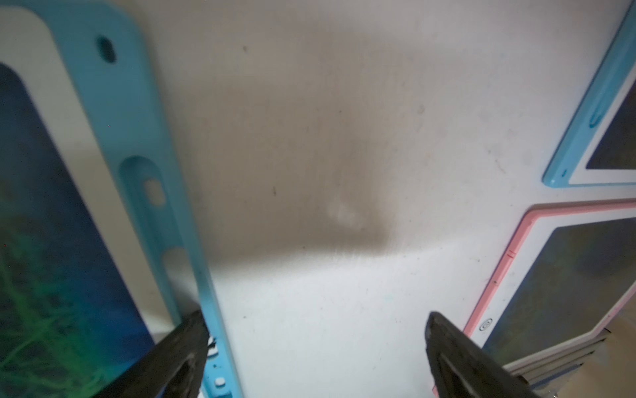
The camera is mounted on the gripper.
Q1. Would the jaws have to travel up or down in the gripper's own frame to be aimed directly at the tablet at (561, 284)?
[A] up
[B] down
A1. B

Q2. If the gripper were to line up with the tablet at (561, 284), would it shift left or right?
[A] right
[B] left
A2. A

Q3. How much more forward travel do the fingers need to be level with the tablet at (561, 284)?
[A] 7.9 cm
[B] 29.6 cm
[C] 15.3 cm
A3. A

